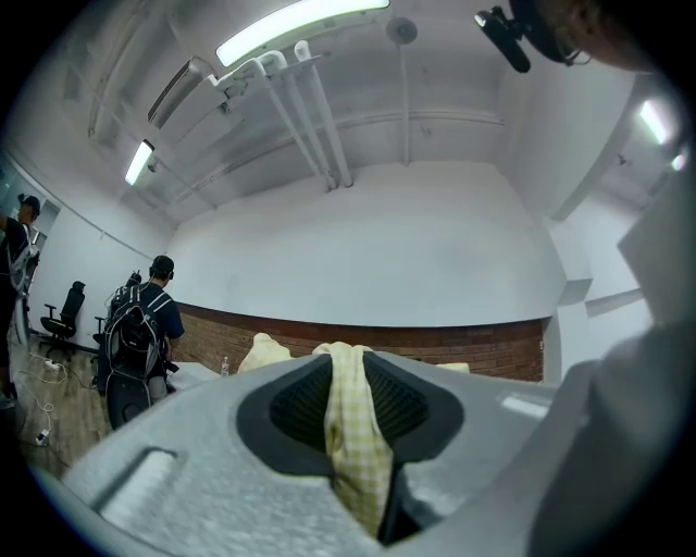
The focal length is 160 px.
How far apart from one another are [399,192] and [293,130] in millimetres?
1085

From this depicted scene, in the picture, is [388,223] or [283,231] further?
[283,231]

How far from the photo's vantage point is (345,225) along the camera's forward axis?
1.430 m

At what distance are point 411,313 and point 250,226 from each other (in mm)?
1983

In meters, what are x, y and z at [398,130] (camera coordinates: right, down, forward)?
(0.493, -1.443, 1.264)

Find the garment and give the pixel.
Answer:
(353, 436)

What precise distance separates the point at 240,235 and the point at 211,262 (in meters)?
0.575

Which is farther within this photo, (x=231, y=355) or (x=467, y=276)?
(x=231, y=355)

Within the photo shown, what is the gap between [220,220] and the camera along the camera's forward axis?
6.899ft

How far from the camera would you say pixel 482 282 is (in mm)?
985

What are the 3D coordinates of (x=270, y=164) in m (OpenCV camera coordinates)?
(-0.965, -1.369, 1.678)

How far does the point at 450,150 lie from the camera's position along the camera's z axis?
1348 mm

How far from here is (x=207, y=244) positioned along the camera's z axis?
1982 mm

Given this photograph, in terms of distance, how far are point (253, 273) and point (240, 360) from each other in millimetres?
890

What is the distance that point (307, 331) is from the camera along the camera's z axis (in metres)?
1.299

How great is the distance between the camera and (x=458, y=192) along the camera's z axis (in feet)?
4.218

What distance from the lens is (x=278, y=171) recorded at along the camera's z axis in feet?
5.801
